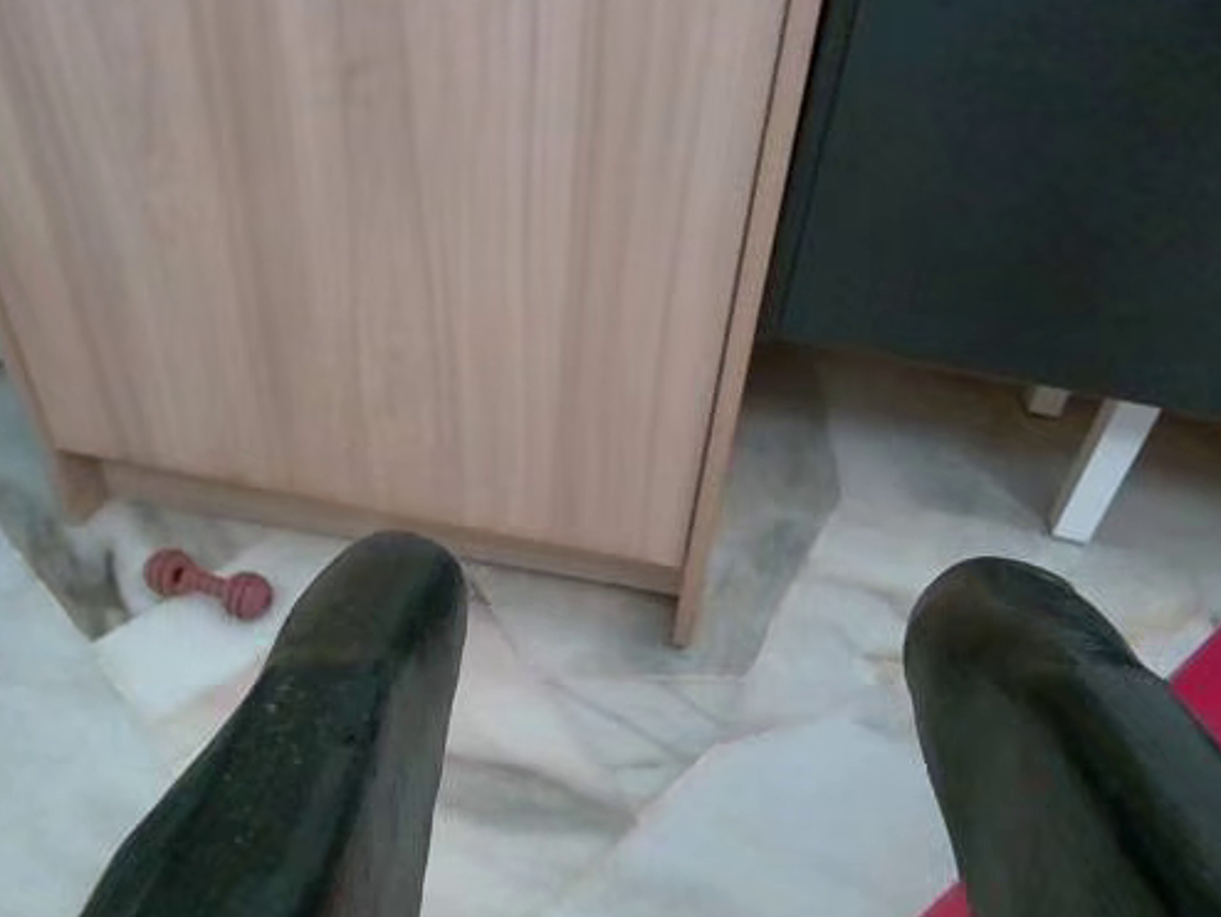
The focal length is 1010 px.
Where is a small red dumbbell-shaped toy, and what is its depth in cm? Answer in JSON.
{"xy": [174, 572], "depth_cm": 83.5}
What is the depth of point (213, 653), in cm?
80.3
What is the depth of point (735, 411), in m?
0.697
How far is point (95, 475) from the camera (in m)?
0.880
